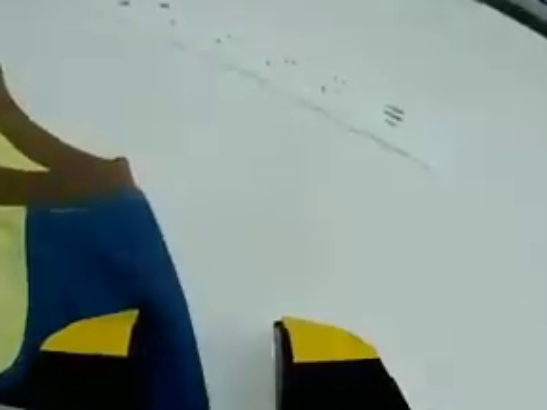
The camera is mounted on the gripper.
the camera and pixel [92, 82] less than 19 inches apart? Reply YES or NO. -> YES
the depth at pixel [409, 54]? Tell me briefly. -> Pixel [409, 54] sits about 13.6 inches away.
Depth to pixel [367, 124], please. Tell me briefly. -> That's 9.6 inches.
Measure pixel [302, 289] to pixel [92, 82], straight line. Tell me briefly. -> 6.5 inches
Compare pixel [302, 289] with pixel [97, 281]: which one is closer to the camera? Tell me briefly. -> Pixel [97, 281] is the nearer one.
